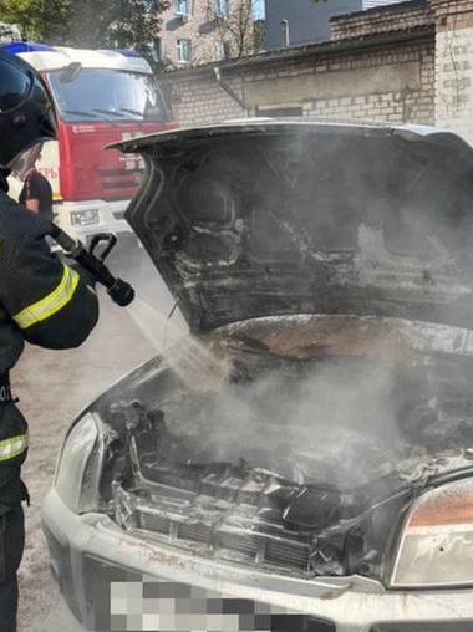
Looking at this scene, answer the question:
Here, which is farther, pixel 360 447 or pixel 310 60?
pixel 310 60

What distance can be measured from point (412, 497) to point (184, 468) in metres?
0.78

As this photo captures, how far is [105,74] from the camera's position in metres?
10.6

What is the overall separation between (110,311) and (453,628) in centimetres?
523

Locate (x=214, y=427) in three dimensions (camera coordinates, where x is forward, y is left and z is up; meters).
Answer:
(3.22, 0.08, -0.40)

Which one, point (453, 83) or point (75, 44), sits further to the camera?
point (75, 44)

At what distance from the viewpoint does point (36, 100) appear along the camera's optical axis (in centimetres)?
255

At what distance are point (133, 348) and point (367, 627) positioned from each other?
4799mm

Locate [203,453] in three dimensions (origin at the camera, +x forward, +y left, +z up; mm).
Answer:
(2997, 110, -461)

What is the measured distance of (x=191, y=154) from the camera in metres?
3.12

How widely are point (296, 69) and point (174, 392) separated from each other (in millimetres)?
13829

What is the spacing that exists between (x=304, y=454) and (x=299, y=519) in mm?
528

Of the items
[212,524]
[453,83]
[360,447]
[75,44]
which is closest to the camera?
[212,524]

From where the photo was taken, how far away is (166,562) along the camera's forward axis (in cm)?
244

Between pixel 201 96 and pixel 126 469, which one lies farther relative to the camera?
pixel 201 96

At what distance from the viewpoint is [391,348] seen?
3.29 m

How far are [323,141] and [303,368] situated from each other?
96cm

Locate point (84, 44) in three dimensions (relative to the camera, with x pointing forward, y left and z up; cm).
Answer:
(2617, 430, 760)

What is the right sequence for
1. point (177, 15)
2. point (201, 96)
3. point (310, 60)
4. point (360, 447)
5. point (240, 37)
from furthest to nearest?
1. point (177, 15)
2. point (240, 37)
3. point (201, 96)
4. point (310, 60)
5. point (360, 447)

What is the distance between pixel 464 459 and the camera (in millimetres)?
2492

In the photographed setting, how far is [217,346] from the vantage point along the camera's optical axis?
11.6ft

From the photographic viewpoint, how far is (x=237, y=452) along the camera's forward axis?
9.89 feet

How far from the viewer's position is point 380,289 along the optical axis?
324 centimetres
